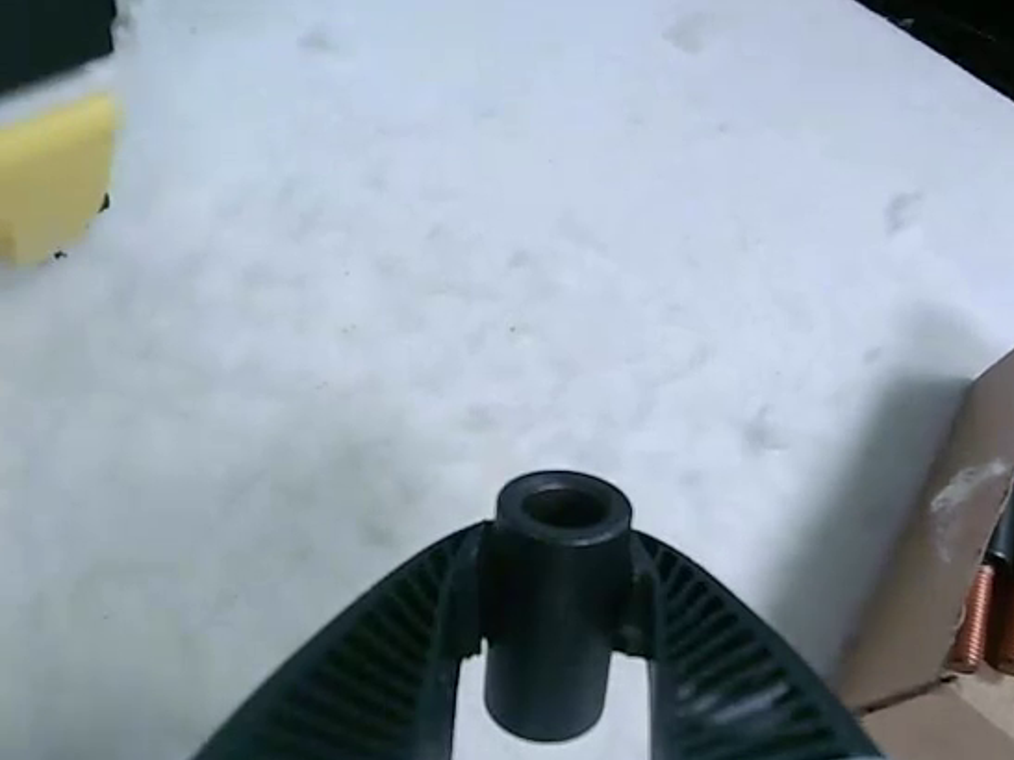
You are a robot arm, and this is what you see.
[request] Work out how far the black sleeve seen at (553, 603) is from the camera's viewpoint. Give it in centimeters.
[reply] 11.7 cm
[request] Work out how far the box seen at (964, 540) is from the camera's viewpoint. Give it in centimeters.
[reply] 20.0 cm
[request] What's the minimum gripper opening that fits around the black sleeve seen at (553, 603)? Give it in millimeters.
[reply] 22 mm
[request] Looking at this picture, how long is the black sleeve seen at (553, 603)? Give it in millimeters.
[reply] 40 mm
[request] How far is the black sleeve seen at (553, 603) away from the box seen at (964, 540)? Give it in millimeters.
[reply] 126 mm
